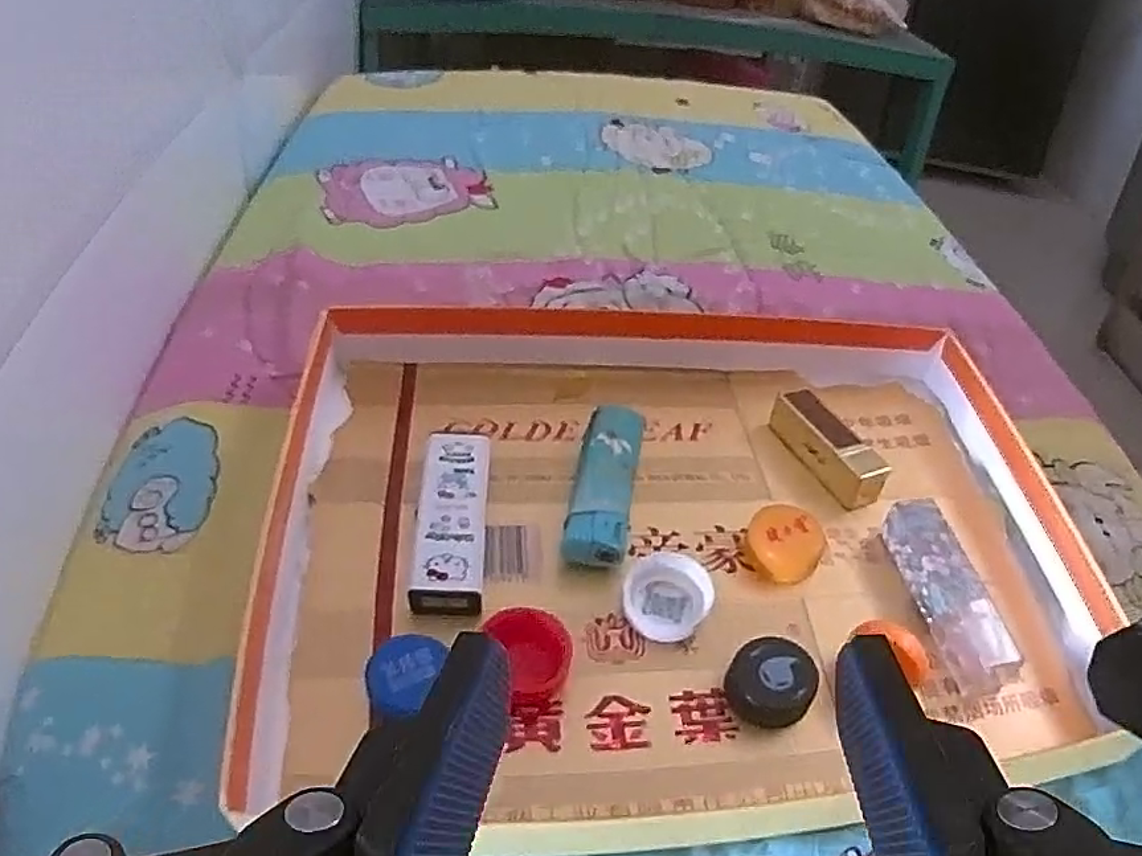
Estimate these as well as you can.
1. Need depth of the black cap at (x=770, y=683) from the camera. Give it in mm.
The black cap at (x=770, y=683) sits about 256 millimeters away.
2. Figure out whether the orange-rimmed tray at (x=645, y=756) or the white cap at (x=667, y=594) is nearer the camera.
That's the orange-rimmed tray.
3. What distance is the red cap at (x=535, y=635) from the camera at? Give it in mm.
It's roughly 260 millimeters from the lens.
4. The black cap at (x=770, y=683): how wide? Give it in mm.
30 millimeters or so.
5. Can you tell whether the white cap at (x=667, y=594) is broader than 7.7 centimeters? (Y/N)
N
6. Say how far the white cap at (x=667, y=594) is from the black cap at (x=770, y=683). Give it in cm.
The distance is about 4.9 centimeters.
